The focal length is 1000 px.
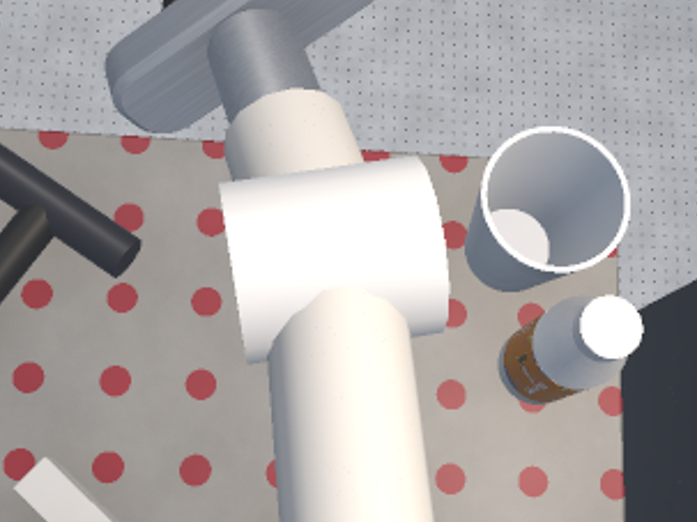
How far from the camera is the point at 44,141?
23.86 inches

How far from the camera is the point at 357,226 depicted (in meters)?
0.370

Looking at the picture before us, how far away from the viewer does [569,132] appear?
20.50 inches

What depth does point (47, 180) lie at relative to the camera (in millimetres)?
578

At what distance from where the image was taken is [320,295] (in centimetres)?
36.8

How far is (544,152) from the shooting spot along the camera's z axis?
1.782ft

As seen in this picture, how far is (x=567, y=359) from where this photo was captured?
19.25 inches
